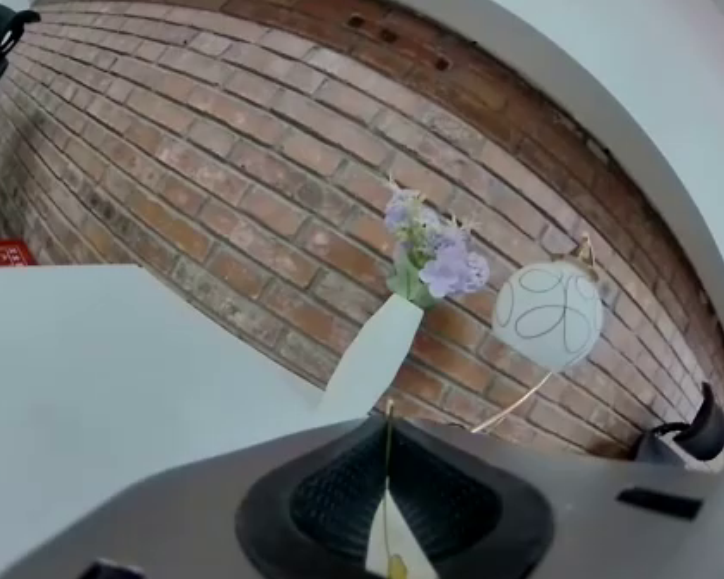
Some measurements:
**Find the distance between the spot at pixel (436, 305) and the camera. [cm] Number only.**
42.7

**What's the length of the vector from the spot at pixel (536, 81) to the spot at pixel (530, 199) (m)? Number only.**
0.229

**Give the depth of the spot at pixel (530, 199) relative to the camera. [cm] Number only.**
40.6

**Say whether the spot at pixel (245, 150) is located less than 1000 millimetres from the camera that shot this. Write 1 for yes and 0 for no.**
1

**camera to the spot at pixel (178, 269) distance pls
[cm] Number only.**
43.2

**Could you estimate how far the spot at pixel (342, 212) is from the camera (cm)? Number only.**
41.8

